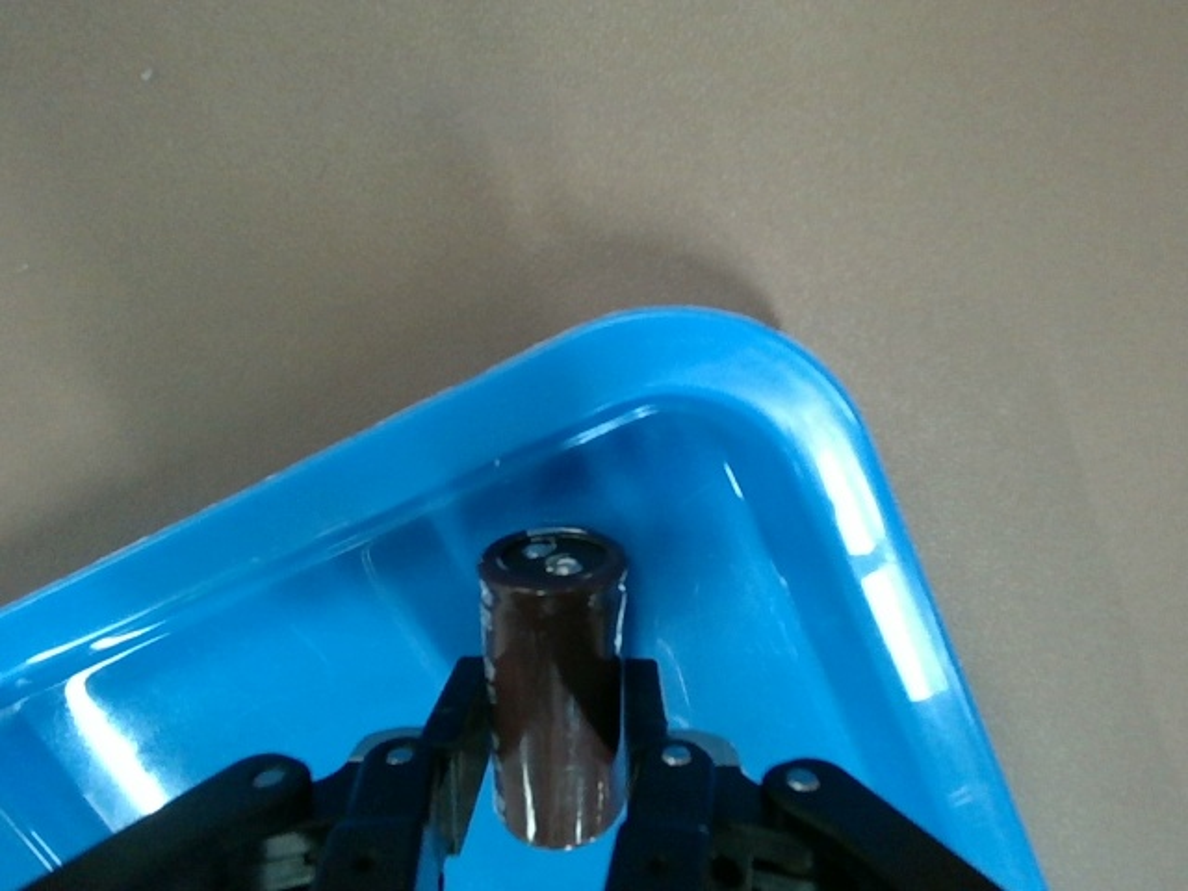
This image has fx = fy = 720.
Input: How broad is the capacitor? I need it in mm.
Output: approximately 27mm
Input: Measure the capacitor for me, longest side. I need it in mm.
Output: approximately 66mm
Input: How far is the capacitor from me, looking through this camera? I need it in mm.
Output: approximately 138mm
